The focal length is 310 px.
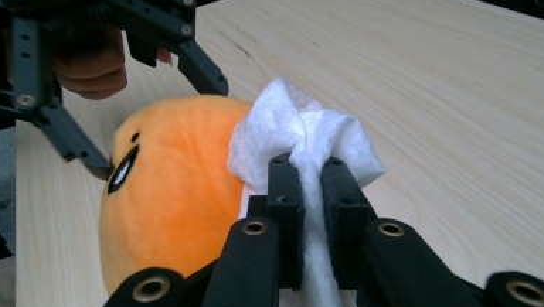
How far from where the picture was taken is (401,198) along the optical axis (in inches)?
8.68

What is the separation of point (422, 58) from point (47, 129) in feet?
1.17

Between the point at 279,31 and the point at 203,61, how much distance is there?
28.0 centimetres

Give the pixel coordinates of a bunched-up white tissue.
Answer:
[303,137]

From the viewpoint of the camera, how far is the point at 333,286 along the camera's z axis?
77 millimetres

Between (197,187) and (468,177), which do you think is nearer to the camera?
(197,187)

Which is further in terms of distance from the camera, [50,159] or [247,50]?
[247,50]

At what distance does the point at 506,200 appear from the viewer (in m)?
0.21

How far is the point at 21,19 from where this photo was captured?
15.1 centimetres

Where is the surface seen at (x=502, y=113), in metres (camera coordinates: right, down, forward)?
(0.206, -0.036, 0.273)

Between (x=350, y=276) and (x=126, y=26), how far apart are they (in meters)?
0.17

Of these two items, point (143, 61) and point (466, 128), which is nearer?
point (143, 61)

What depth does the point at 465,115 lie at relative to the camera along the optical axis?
0.28 metres

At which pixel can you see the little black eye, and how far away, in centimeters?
(122, 170), 12.8 centimeters

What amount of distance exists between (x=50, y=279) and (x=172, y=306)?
0.20 meters

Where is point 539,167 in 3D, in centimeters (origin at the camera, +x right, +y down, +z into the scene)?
(20.1, 1.1, 22.9)

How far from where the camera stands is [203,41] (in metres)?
0.42

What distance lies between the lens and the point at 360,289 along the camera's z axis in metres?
0.07

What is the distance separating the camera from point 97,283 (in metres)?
0.20
